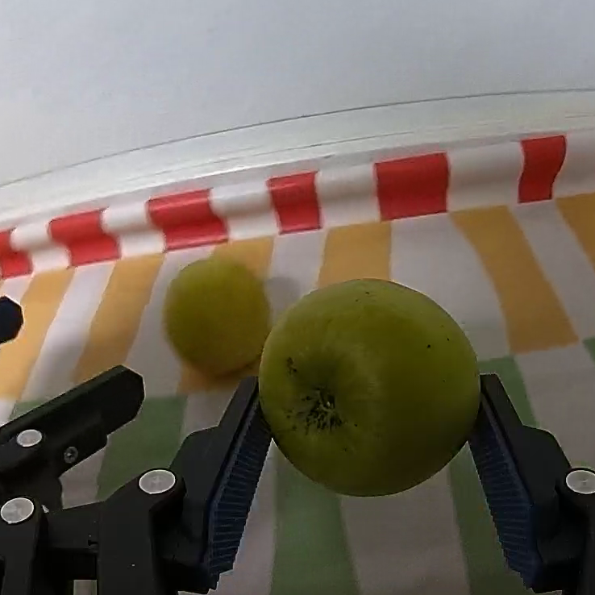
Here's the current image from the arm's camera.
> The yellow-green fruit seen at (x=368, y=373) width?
47 millimeters wide.
